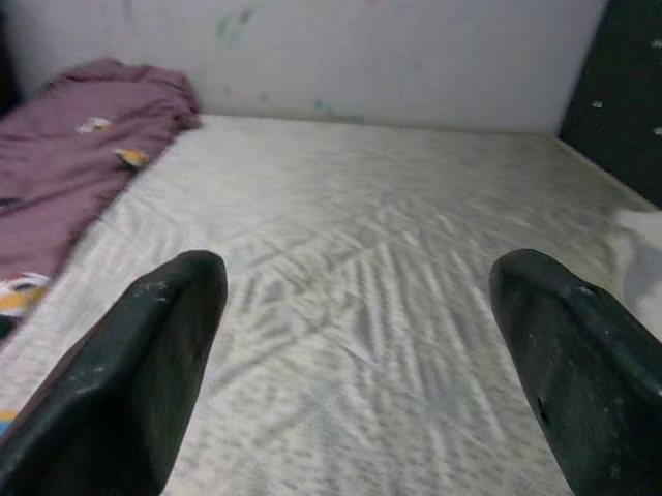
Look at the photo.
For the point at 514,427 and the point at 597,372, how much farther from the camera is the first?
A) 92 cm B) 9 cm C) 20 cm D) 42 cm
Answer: D
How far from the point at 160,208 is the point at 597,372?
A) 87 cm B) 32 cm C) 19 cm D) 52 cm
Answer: A
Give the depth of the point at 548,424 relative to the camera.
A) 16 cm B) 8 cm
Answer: B
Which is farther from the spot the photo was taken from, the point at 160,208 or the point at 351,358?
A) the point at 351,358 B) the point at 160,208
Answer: B
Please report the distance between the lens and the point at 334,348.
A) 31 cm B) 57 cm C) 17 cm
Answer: B
